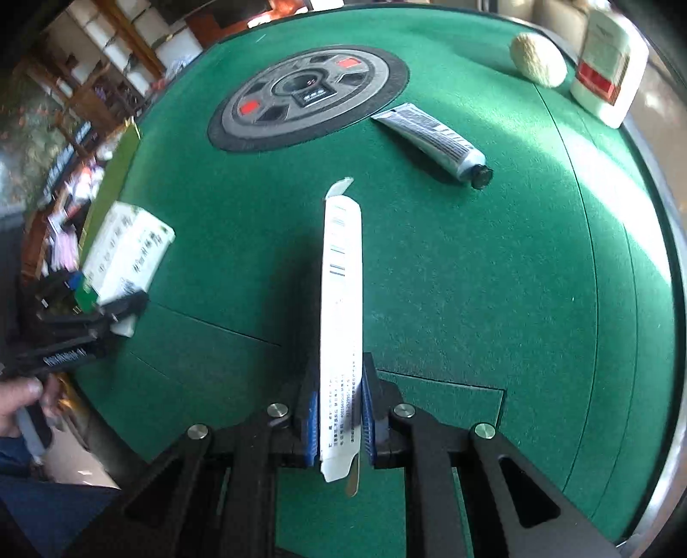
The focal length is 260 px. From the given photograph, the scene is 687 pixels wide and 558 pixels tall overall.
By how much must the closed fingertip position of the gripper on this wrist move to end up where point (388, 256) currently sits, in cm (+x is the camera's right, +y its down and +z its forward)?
(2.5, -5.6, 1.3)

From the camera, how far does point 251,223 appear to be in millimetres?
170

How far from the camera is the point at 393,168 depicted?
0.520 feet

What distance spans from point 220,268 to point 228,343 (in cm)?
5.2

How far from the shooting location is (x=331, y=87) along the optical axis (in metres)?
0.203

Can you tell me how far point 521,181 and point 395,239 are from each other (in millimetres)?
102

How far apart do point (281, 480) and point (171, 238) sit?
20.0cm

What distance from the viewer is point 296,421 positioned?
0.074 meters

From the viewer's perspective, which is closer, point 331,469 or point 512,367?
point 331,469

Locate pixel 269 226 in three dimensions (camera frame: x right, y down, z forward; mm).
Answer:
(-46, -43, 166)

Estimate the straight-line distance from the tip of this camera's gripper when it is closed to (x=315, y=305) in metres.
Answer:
0.035

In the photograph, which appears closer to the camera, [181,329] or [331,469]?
[331,469]

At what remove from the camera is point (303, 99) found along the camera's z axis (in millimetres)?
206

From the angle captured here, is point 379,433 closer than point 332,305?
Yes

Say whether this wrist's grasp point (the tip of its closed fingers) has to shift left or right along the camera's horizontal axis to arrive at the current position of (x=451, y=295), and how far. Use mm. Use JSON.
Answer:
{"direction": "right", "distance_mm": 56}

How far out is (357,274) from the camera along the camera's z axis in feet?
0.353

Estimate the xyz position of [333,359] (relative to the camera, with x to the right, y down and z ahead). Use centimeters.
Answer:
(-0.2, 2.4, 9.4)

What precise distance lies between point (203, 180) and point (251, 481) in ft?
0.769

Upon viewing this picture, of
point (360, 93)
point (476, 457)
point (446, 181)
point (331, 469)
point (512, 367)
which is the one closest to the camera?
point (476, 457)

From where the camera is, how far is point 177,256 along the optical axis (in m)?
0.180

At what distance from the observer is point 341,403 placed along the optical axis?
92 millimetres

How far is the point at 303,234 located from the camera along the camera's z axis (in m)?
0.158

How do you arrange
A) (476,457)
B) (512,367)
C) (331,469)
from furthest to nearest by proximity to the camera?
(512,367) > (331,469) > (476,457)

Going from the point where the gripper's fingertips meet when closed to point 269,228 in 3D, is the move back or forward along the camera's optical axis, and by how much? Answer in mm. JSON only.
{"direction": "forward", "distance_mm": 36}

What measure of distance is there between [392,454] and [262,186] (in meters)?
0.185

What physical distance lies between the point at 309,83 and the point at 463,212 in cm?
21.9

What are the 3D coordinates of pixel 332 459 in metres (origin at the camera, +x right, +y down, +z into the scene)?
(-0.003, 0.062, 0.083)
